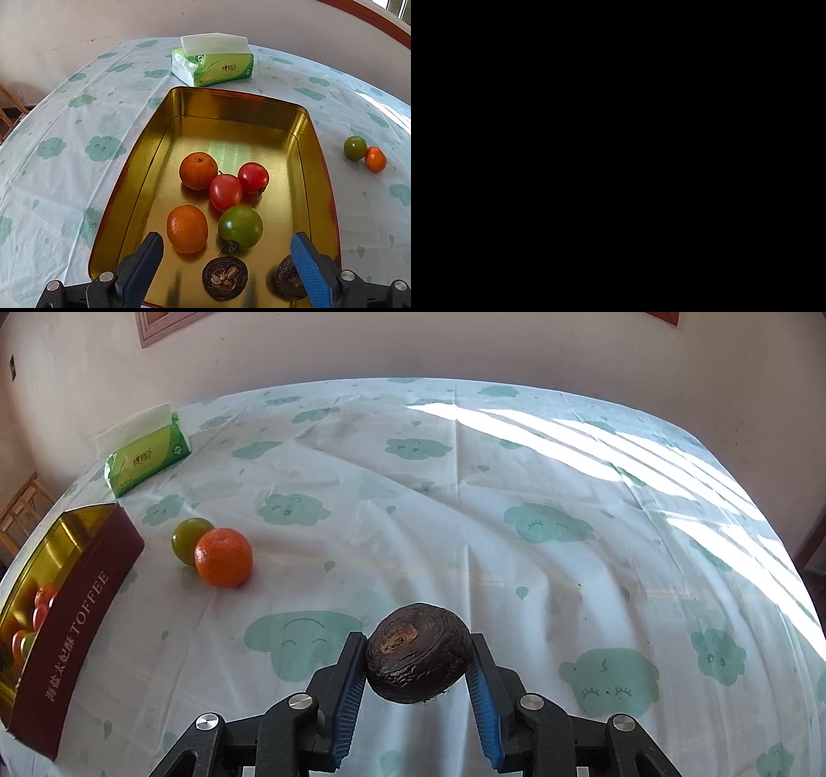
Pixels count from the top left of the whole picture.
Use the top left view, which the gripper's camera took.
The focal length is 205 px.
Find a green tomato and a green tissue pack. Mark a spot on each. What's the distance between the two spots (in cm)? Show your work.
Green tomato: pixel (239, 226), depth ≈ 15.4 cm
Green tissue pack: pixel (212, 61), depth ≈ 30.0 cm
Gap in the image plane ≈ 23.7 cm
Depth gap = 30.0 - 15.4 = 14.6 cm
Total distance = √(gap in the image plane² + depth gap²) = √(23.7² + 14.6²) = 27.8 cm
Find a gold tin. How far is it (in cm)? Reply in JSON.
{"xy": [195, 104], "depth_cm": 25.3}
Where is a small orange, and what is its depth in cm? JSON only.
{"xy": [375, 159], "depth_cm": 23.7}
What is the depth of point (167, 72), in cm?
36.2
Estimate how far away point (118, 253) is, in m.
0.150
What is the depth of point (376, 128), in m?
0.338
